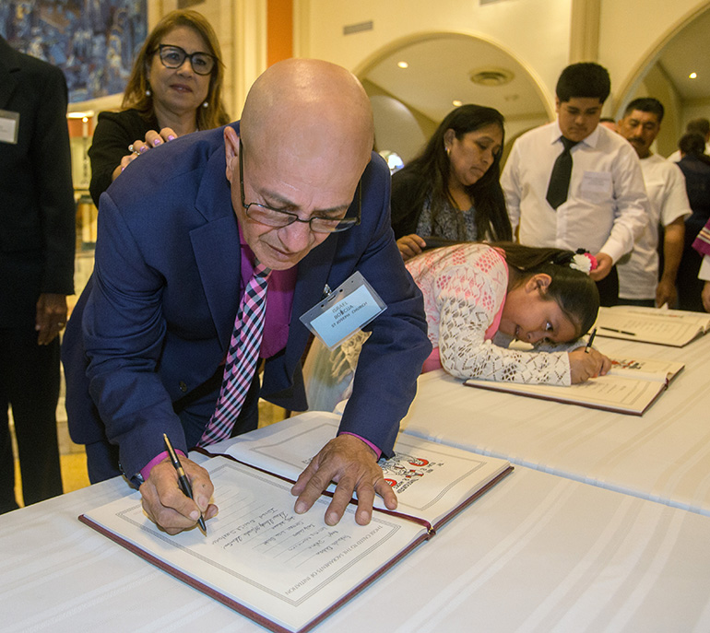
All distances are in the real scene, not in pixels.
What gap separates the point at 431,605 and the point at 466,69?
5.49 meters

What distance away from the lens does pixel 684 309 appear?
372cm

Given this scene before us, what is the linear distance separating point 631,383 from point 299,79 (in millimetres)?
1080

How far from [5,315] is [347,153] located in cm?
146

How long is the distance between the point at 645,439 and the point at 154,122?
156 centimetres

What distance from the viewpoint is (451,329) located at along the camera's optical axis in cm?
148

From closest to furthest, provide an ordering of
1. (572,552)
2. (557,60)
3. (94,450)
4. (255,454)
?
(572,552)
(255,454)
(94,450)
(557,60)

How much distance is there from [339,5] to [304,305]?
16.5 ft

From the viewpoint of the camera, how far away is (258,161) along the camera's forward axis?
74 centimetres

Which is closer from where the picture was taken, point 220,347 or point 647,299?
point 220,347

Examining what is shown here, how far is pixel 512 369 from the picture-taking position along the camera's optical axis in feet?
4.67

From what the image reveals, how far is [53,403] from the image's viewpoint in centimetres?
188

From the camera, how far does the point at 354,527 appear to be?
72cm

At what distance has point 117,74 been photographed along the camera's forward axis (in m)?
6.25

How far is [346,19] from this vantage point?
5.23m

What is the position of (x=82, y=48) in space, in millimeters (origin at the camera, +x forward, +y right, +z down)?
(6477, -2931, -2886)

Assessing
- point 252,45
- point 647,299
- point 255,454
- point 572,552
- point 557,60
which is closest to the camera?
point 572,552

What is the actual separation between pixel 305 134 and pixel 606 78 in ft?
7.82

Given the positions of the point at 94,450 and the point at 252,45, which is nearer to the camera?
the point at 94,450

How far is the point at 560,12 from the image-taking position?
13.6ft

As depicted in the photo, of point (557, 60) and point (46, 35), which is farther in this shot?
point (46, 35)

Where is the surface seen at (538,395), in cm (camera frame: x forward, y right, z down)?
(132, 40, 17)

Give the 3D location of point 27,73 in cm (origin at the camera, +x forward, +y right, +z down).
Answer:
(177, -96, -72)
